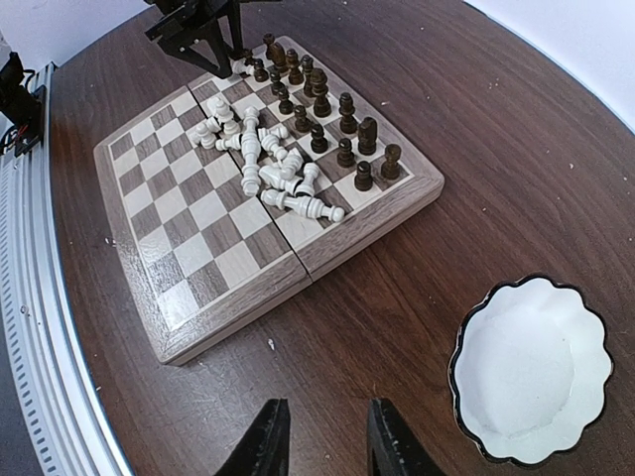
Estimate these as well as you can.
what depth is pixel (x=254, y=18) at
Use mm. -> 457
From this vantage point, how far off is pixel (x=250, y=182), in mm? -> 274
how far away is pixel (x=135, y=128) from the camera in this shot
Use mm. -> 345
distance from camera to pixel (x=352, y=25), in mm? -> 421
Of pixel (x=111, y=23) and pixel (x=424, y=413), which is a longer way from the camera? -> pixel (x=111, y=23)
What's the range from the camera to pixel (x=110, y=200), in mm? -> 306
